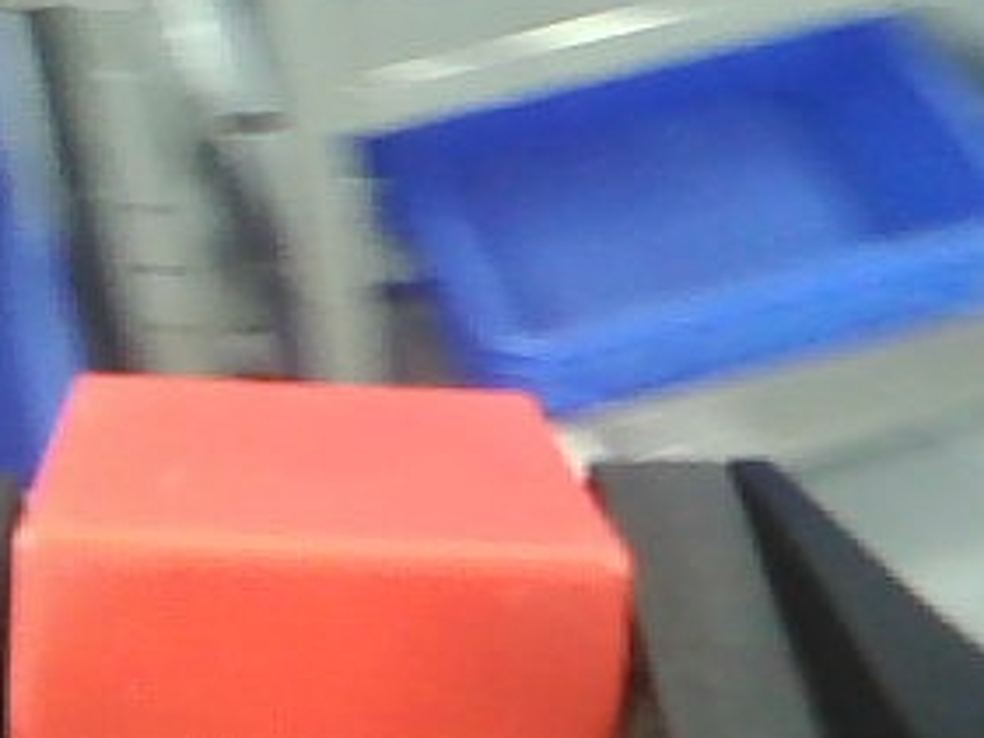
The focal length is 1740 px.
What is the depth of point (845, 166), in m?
1.308
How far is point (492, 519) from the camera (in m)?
0.107
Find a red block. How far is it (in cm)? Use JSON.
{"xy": [323, 613], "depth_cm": 10.3}
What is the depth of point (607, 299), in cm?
133.9
